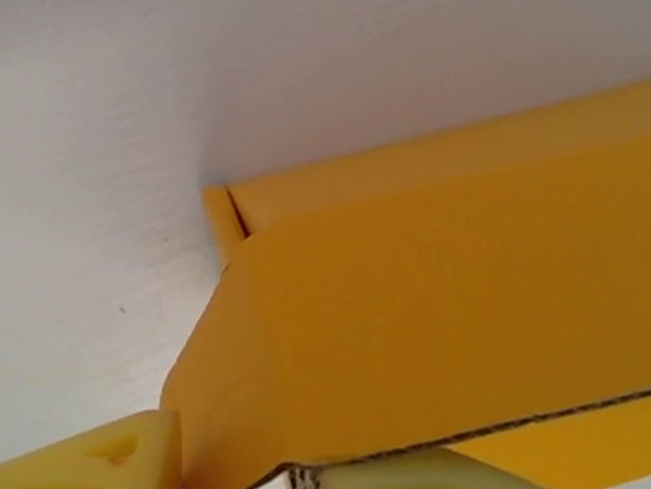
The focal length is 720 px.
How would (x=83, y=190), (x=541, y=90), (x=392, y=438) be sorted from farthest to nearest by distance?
(x=541, y=90), (x=83, y=190), (x=392, y=438)

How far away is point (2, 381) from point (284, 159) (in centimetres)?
10.5

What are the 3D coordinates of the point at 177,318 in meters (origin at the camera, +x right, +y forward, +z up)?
(-0.044, 0.211, -0.022)

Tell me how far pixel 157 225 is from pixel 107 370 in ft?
0.152

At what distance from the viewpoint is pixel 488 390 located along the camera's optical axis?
77mm

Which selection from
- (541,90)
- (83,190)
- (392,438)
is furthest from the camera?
(541,90)

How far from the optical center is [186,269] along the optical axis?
20.8cm

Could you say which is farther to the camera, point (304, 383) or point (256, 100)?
point (256, 100)

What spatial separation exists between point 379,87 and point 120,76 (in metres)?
0.073

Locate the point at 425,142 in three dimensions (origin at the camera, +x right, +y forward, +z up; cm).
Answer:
(2.8, 20.7, 2.9)

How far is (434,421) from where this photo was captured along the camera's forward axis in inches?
2.96

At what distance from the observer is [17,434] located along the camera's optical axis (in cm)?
21.0

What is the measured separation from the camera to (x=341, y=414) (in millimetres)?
75

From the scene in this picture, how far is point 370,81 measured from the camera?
8.07 inches

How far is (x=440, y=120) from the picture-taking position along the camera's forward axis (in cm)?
21.2

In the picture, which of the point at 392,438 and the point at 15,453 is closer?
the point at 392,438

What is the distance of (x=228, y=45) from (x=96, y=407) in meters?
0.113

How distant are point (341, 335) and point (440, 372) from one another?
0.035 ft

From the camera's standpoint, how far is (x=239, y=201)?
7.61 inches

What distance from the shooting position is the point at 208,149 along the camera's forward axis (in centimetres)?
20.0

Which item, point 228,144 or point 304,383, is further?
point 228,144

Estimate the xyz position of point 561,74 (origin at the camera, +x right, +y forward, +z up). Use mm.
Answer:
(68, 217, 50)
